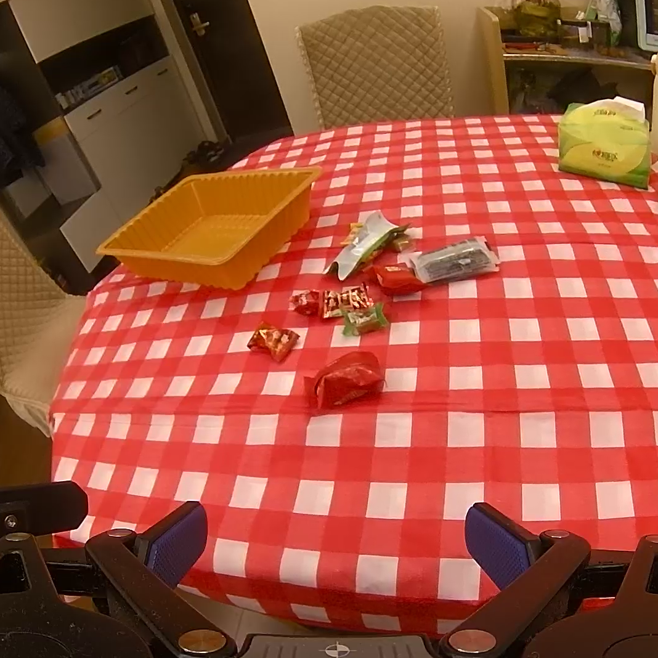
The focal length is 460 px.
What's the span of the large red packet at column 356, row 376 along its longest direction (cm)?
6.4 cm
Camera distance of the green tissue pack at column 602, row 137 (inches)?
17.9 in
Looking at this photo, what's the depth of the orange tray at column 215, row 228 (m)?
0.635 m
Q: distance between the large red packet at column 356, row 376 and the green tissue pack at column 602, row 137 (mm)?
472 mm
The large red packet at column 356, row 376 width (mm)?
35 mm
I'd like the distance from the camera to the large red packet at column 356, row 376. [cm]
35.8 cm
